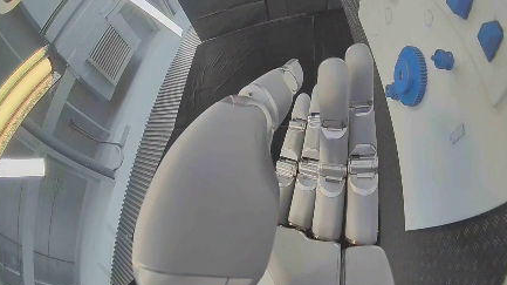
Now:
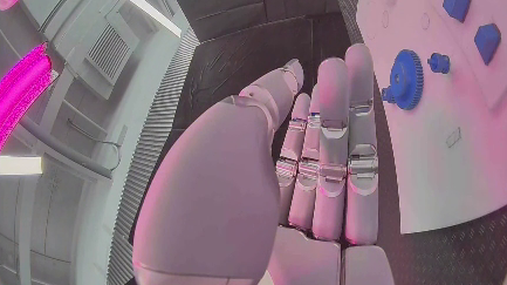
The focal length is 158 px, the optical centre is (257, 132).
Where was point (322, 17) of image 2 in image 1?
[324, 14]
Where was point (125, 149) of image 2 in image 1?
[128, 149]
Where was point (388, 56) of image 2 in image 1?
[391, 53]
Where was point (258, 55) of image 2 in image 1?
[260, 53]
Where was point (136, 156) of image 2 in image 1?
[139, 156]
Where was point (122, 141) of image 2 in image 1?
[124, 141]
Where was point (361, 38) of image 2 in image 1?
[363, 34]
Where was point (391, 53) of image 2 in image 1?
[395, 49]
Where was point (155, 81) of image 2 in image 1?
[157, 81]
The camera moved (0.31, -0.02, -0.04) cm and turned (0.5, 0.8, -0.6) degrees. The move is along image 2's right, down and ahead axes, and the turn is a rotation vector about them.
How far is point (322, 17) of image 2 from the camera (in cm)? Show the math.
Same point in image 1: (324, 14)
Lens distortion: too large to triangulate
Depth by eye ≈ 98.9 cm
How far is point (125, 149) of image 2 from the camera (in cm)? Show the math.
Same point in image 1: (128, 149)
Lens distortion: too large to triangulate
Depth by eye ≈ 119.1 cm
